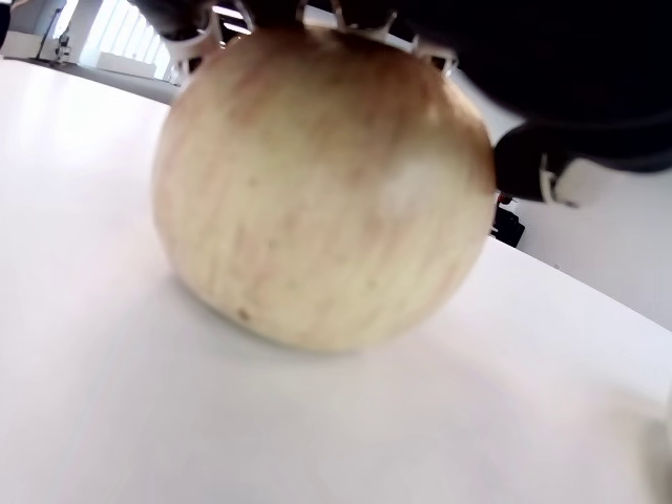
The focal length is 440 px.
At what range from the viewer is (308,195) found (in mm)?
68

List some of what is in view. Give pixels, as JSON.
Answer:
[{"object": "reddish blush", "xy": [320, 189]}]

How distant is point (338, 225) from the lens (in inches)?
2.72

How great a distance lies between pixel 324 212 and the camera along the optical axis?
6.8cm
